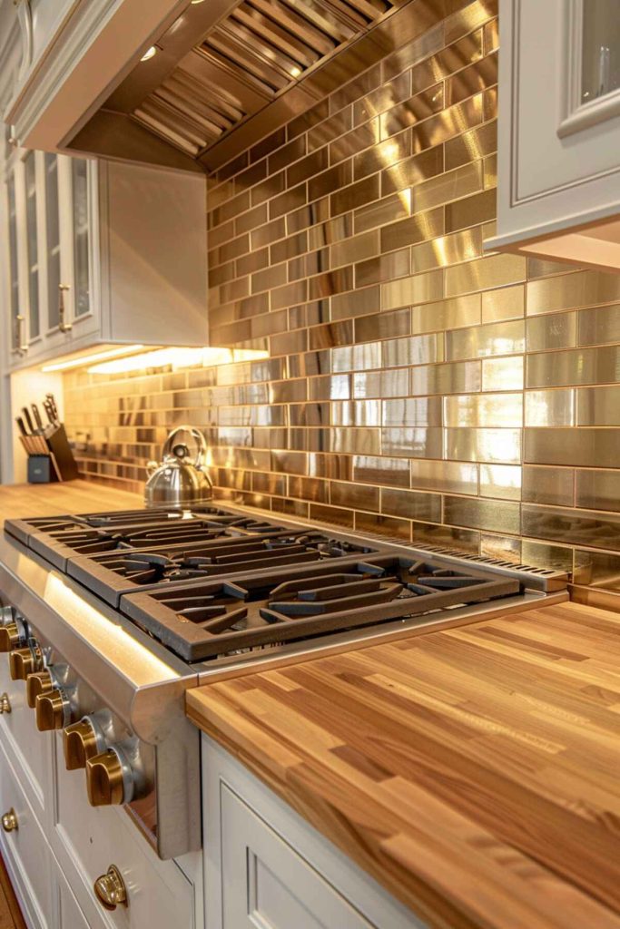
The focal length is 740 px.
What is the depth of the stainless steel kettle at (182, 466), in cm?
202.1
